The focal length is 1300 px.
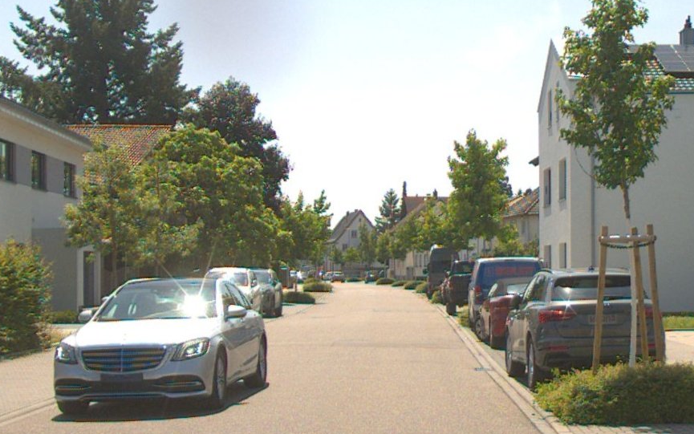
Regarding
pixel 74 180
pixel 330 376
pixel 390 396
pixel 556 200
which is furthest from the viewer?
pixel 74 180

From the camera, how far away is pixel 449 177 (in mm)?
38763

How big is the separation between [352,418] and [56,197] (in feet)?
118

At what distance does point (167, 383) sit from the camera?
15046mm

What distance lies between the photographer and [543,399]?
46.8ft

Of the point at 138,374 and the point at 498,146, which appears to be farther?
the point at 498,146

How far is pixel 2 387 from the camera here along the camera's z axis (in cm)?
1940

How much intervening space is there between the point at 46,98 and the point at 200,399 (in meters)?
66.3

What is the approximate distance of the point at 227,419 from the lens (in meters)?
14.3

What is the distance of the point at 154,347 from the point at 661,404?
228 inches

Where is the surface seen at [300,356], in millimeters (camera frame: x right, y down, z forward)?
(-902, 2612, 25560)

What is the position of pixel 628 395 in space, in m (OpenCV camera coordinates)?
(2.92, 1.77, 13.24)

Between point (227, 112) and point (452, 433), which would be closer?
point (452, 433)

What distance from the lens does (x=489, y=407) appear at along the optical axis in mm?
15312

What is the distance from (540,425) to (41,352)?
16146 mm

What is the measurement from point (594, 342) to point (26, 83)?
68.2 meters

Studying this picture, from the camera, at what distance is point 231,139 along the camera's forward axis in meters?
78.7

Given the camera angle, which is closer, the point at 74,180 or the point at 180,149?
the point at 74,180

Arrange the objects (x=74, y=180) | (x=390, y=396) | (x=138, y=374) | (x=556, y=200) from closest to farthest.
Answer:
(x=138, y=374)
(x=390, y=396)
(x=556, y=200)
(x=74, y=180)

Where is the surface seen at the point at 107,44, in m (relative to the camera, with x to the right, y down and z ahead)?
(-14.34, -9.88, 79.77)

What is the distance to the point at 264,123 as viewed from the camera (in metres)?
80.5

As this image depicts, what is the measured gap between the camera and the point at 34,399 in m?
17.6

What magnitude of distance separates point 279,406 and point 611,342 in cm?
440
